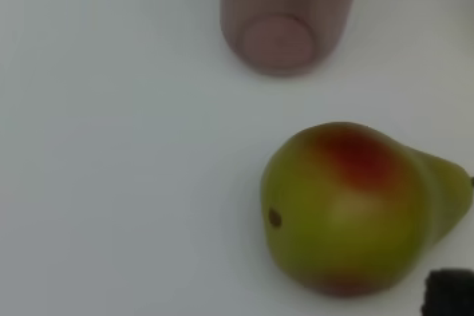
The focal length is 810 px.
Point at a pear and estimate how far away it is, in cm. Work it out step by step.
Position in the image: (356, 202)
Endpoints: (263, 178), (433, 244)
Apparent span = √((433 - 263)² + (244 - 178)²) = 182 px
Physical span ≈ 6.3 cm
Distance from the camera = focal length × physical span / apparent span = 810 × 6.3 / 182 = 28.0 cm
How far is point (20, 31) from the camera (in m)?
0.390
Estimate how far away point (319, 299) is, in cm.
31.5
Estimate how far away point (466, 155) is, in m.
0.348
